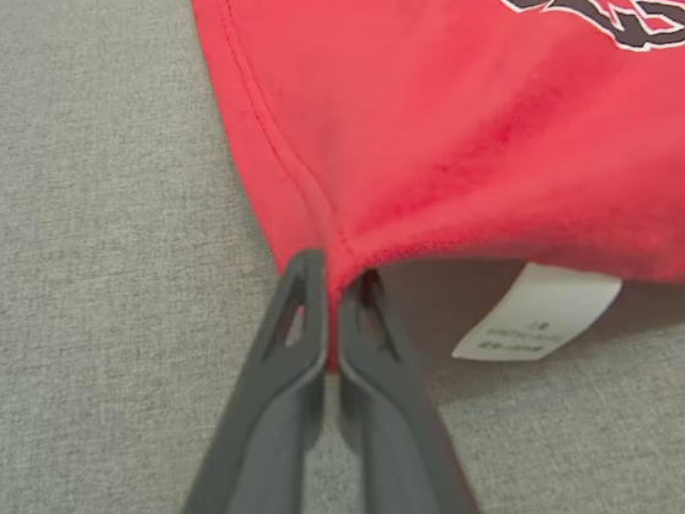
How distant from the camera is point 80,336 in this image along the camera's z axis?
16.6 centimetres

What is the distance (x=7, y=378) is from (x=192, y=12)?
19.1 centimetres

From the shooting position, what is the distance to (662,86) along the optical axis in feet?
0.708

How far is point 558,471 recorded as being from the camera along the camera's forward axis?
0.471 feet

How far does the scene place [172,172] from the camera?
7.97 inches

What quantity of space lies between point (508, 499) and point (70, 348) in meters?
0.120

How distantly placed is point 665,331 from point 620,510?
0.050 metres

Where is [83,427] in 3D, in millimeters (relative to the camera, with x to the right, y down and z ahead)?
(-66, 44, 151)

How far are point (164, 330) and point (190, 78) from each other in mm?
119

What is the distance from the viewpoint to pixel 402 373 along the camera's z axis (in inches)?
3.05

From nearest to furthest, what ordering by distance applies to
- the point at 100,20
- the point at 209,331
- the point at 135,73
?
the point at 209,331 → the point at 135,73 → the point at 100,20

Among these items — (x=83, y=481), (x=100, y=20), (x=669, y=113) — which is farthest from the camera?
(x=100, y=20)

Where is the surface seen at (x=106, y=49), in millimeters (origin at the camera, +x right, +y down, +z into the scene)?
(-104, -92, 257)

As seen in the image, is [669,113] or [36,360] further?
[669,113]

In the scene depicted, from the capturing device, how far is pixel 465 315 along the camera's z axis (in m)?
0.165

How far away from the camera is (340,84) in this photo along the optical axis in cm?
21.9

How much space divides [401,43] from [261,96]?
0.193 feet

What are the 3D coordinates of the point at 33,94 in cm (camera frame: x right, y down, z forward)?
(-12.7, -6.8, 23.9)

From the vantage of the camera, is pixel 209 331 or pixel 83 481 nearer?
pixel 83 481

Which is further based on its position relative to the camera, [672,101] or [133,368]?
[672,101]

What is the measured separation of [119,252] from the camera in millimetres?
182

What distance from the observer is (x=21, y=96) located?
23.8 centimetres

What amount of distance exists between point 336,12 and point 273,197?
117 mm
